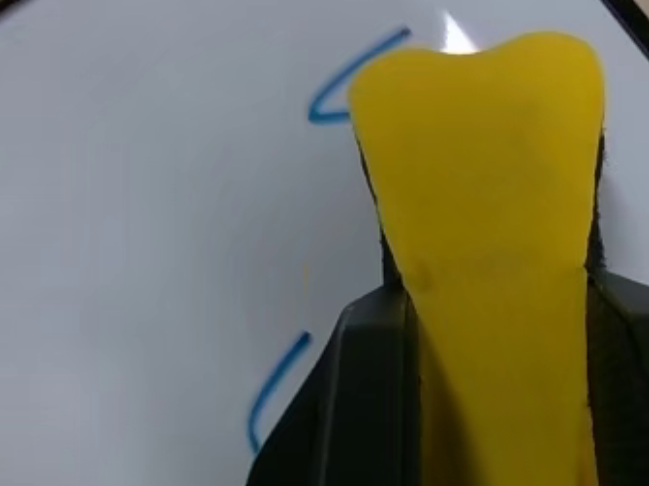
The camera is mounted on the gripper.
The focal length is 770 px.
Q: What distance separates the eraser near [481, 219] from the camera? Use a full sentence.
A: The distance between the lens and the eraser near [481, 219] is 9.7 cm.
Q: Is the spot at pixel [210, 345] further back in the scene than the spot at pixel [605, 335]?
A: yes
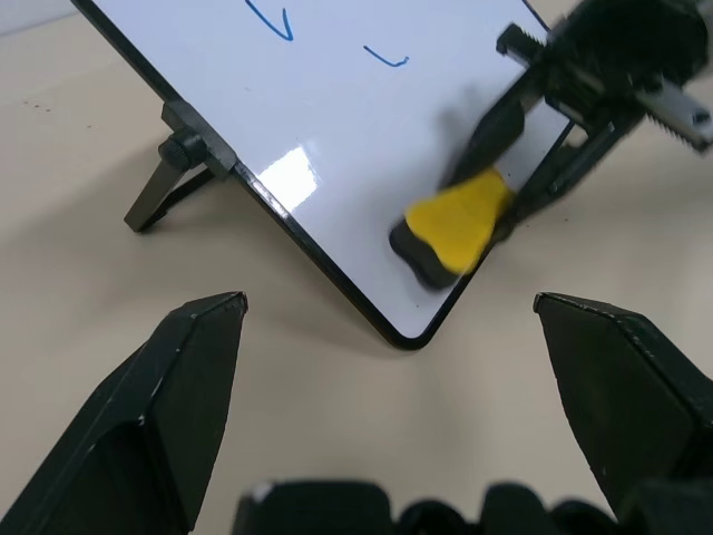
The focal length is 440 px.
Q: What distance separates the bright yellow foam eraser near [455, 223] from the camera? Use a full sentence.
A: The distance between the lens and the bright yellow foam eraser near [455, 223] is 18.4 cm.
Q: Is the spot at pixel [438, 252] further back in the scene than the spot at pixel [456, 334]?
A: no
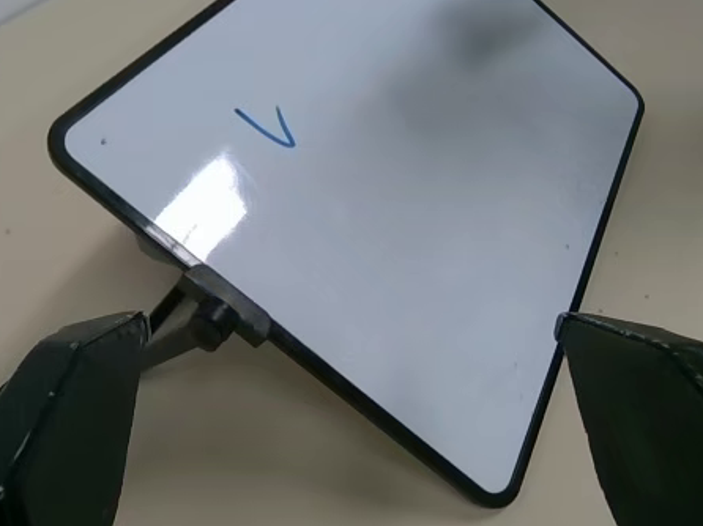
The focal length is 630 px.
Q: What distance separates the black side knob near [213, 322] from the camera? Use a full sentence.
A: The distance between the lens and the black side knob near [213, 322] is 19.1 cm.
